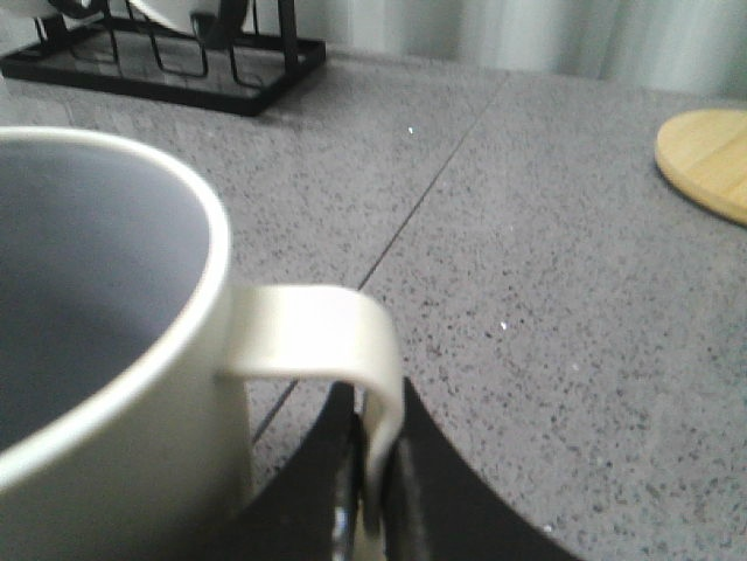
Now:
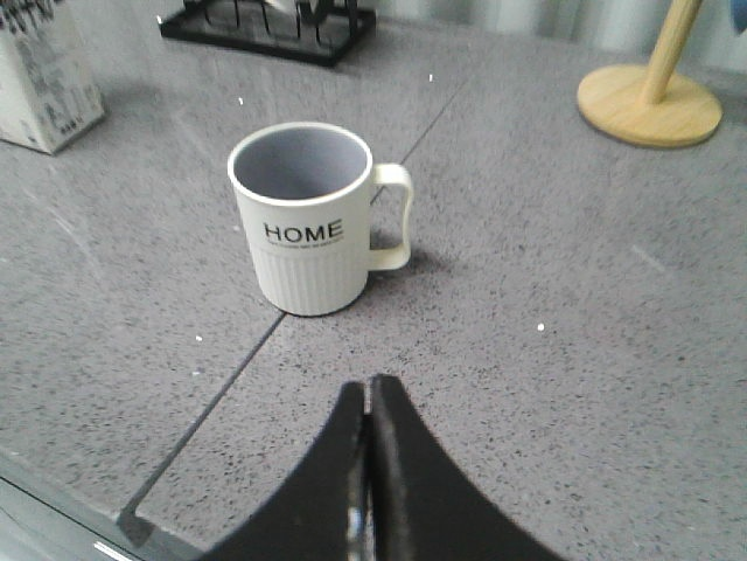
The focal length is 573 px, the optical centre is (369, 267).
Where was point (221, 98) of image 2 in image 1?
hidden
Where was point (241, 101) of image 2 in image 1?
hidden
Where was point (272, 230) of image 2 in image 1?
out of view
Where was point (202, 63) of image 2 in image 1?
[47, 111]
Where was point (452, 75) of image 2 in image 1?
[443, 126]
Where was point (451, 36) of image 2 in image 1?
[435, 76]
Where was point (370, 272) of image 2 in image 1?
out of view
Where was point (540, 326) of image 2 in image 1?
out of view
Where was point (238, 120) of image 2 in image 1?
hidden
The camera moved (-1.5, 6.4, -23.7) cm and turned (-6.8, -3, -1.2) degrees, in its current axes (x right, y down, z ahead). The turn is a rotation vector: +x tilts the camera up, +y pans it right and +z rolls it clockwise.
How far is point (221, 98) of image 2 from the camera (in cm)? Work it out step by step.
Same point in image 1: hidden, so can't triangulate
Depth by eye ≈ 58.2 cm
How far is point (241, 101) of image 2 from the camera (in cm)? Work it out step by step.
Same point in image 1: hidden, so can't triangulate
Depth by eye ≈ 57.7 cm
